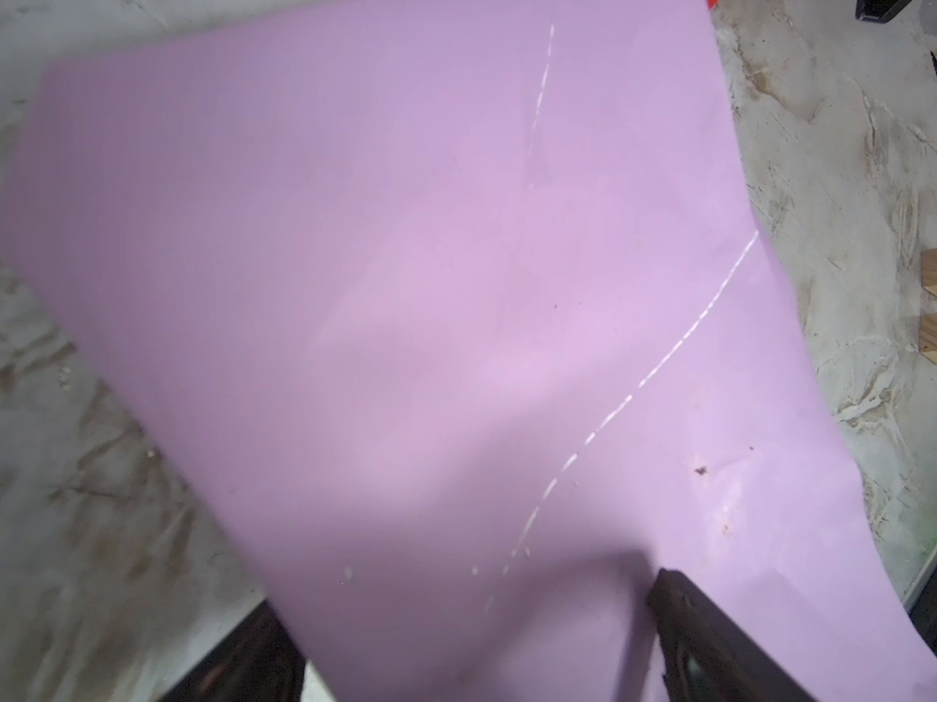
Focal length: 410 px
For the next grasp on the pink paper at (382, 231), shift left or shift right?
The side of the gripper that the pink paper is on is the left.

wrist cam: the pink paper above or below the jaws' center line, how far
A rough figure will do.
The TCP, moving up or down in the tool frame to center on the pink paper, needs to go 7 cm up.

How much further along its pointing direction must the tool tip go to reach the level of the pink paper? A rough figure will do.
The along-axis distance from the fingertips to the pink paper works out to 2 cm.

